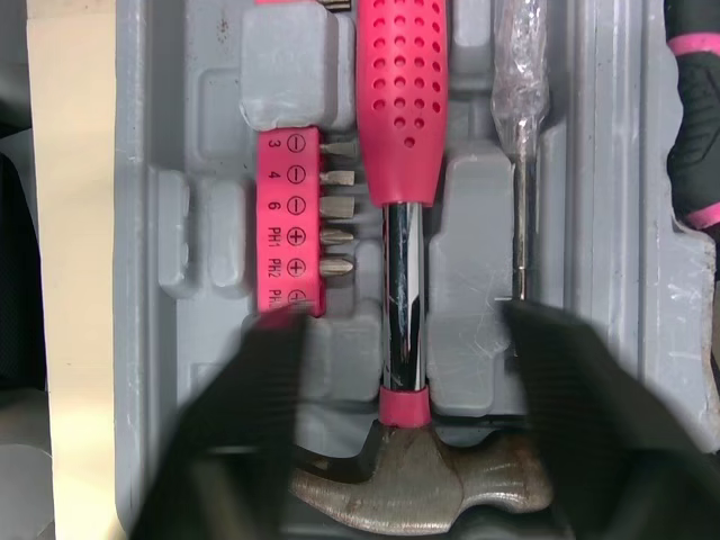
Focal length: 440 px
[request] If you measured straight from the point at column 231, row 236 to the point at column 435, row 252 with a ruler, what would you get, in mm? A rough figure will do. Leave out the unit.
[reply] 51
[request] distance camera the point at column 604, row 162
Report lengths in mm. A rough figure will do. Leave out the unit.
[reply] 102
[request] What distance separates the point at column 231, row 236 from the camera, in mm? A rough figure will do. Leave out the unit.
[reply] 113
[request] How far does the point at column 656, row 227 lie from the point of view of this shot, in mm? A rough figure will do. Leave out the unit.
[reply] 104
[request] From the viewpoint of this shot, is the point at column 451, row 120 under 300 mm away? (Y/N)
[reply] Y
